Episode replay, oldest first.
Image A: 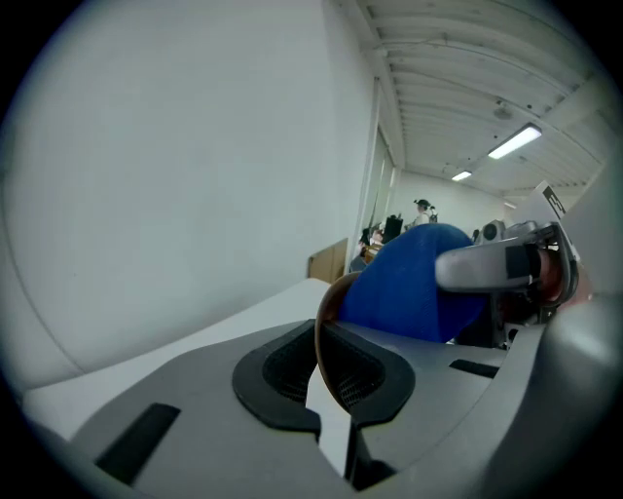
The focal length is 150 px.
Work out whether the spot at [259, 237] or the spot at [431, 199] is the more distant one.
The spot at [431, 199].
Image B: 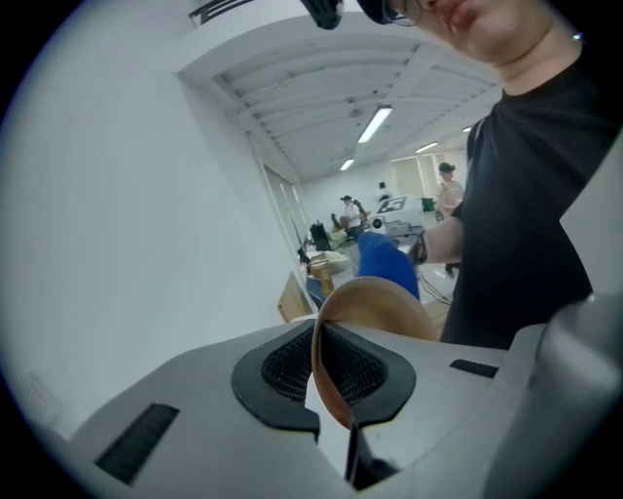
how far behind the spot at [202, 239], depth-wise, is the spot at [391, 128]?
Around 2.047 m.
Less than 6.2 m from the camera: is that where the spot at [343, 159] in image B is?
Yes.
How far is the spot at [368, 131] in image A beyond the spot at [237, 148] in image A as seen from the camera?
Around 0.790 m.
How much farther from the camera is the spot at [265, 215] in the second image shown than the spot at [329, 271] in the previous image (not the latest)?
0.210 m.
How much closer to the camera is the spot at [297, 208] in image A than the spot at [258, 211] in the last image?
0.579 m.
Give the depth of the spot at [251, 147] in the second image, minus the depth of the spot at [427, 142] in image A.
-0.831 m.
